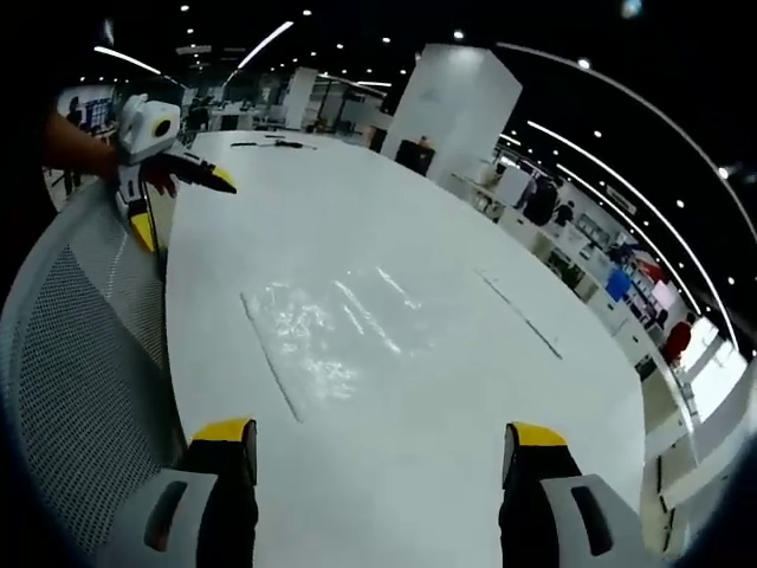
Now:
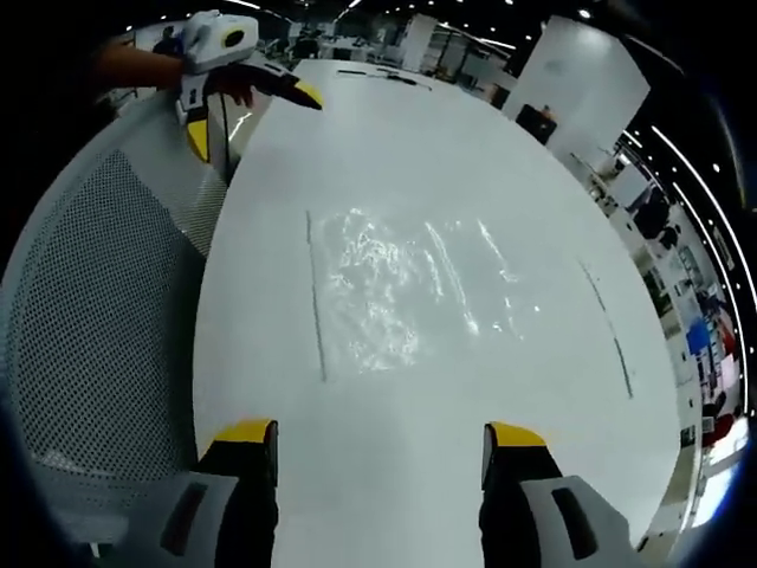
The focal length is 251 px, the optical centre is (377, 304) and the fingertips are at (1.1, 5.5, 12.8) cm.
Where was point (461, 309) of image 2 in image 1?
[383, 340]
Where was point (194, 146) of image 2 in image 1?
[140, 238]
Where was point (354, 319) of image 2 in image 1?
[304, 370]
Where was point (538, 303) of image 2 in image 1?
[448, 317]
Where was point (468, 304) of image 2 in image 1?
[388, 335]
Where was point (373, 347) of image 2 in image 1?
[326, 388]
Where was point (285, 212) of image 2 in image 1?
[222, 295]
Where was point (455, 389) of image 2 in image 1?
[401, 402]
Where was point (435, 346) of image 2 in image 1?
[373, 374]
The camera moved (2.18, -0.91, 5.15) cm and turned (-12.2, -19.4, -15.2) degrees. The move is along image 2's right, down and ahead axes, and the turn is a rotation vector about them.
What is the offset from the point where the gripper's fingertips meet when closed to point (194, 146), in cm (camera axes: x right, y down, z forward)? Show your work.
Same point in image 1: (140, 238)
Lens distortion: too large to triangulate
Depth ≈ 14.3 cm
Right of the camera ≈ -16.2 cm
Down from the camera ≈ -14.0 cm
From the fingertips = (right, down, depth) - fingertips = (-16.2, -14.0, 14.3) - (1.1, 5.5, 12.8) = (-17.3, -19.5, 1.5) cm
Would closing now pinch that exact spot? no
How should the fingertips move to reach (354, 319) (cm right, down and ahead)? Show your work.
Same point in image 1: (304, 370)
Lens distortion: too large to triangulate
Depth ≈ 20.3 cm
Right of the camera = (x - centre x) * depth / focal length = (354 - 377) * 20.3 / 251 = -1.9 cm
Down from the camera = (y - centre y) * depth / focal length = (319 - 304) * 20.3 / 251 = 1.2 cm
From the fingertips = (right, down, depth) - fingertips = (-1.9, 1.2, 20.3) - (1.1, 5.5, 12.8) = (-3.0, -4.3, 7.5) cm
Would closing now pinch that exact spot? no
